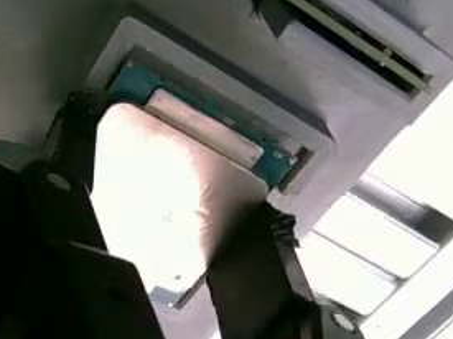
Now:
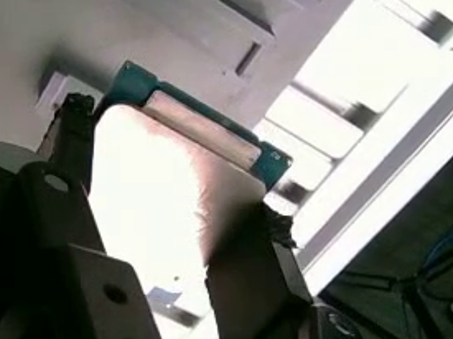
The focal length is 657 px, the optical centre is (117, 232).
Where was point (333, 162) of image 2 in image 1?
[397, 281]
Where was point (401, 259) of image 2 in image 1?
hidden
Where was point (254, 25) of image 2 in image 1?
[303, 124]
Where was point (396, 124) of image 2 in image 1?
out of view
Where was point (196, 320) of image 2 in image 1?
out of view
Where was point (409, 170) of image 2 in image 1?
out of view
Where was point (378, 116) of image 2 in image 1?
out of view
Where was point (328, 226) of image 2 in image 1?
out of view
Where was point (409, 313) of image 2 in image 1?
out of view
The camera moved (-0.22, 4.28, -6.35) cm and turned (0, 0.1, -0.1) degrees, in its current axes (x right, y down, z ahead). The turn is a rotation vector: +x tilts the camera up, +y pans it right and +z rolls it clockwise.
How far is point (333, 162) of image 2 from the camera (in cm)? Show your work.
Match in image 1: (397, 281)
Lens distortion: small
With the camera's turn undone = (397, 281) rotated by (0, -0.1, 0.1) degrees = (396, 281)
Parallax in y = 281 - 162 = 119 px
Pixels from centre = 281 - 232 = 49 px
Depth = (focal length * move down - pixels from centre * move ahead) / parallax = (657 * 4.28 - 49 * (-6.35)) / 119 = (2811.96 - (-311.15)) / 119 = 3123.11 / 119 = 26.2 cm
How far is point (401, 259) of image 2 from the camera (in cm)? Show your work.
Match in image 1: hidden, so can't triangulate
Depth ~ 132.1 cm
